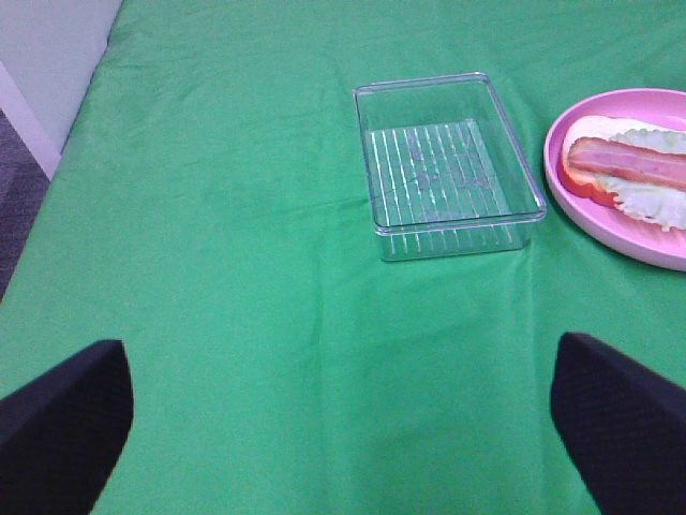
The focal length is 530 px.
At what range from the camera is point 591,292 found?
411mm

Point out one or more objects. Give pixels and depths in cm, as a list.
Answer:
- plate (584, 215): 43.0 cm

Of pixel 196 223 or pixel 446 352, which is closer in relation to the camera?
pixel 446 352

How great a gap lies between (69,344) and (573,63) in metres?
0.576

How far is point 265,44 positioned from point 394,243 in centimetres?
37.1

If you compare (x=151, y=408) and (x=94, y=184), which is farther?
(x=94, y=184)

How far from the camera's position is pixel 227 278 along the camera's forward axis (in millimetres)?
442

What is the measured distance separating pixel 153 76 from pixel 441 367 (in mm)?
481

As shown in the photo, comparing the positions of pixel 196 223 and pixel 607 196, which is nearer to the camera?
pixel 607 196

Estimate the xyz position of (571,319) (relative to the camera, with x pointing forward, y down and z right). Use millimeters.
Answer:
(398, 64, 172)

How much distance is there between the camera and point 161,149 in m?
0.550

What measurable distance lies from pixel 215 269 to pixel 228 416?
12.8 centimetres

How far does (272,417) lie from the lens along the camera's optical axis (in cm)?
36.6

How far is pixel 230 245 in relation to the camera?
464mm

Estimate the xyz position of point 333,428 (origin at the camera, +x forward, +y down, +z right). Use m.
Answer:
(0.359, 0.131, -0.005)

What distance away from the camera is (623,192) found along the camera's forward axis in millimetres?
438

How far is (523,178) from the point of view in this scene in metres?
0.435

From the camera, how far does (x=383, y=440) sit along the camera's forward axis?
35.2 centimetres
